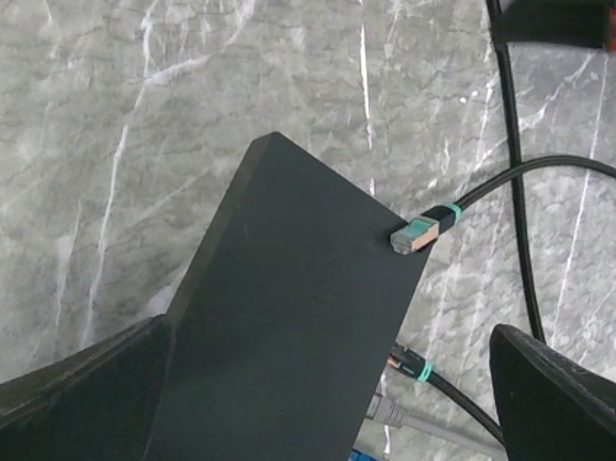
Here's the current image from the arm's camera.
- does pixel (310, 121) sit further than 0.64m away from the lens
(Y/N)
- N.
- how far away is pixel (21, 204) from the camera in this shot
[metres] Tell me briefly.
- 0.219m, roughly.
- Checking: how far is pixel (155, 93) from my camera right now, in metres? Tell me briefly.
- Roughly 0.245m.
- Let me know how far beyond pixel (48, 143) pixel (357, 275) sits along the viewing direction. [metres] Tell me briefly.
- About 0.035m further away.
- Distance from pixel (310, 121) to pixel (21, 204), in metres? Tell me briefly.
- About 0.131m apart.
- How far is pixel (242, 22) from where the picture was taken, in metres? Tell me briefly.
- Depth: 0.265m.
